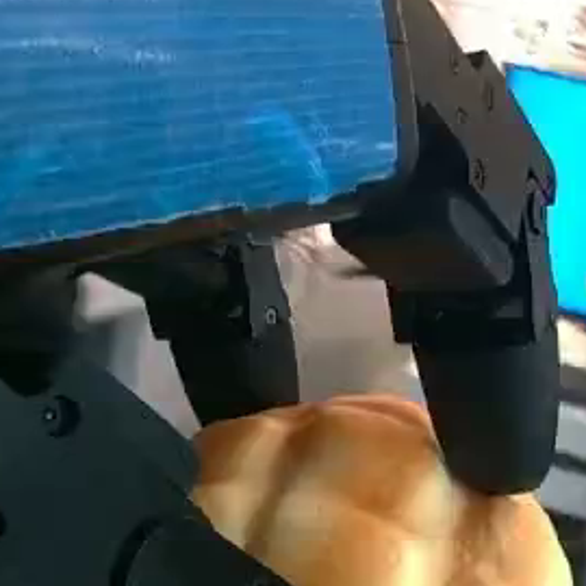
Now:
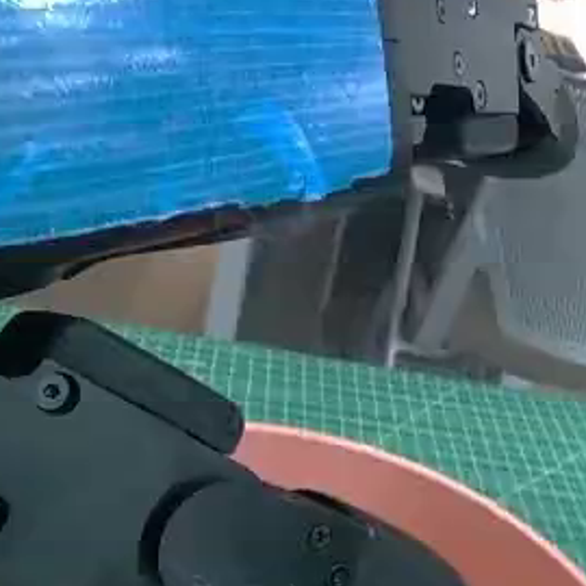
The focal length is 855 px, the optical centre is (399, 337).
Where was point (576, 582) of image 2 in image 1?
out of view
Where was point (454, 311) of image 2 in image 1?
out of view
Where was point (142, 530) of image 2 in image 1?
on the gripper
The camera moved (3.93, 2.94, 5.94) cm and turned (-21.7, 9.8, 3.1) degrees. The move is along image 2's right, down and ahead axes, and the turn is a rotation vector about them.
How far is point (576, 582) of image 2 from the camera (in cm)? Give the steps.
In image 1: out of view, so can't triangulate
Depth ~ 22.3 cm
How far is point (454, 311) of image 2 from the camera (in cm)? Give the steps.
In image 1: out of view, so can't triangulate
Depth ~ 112.3 cm
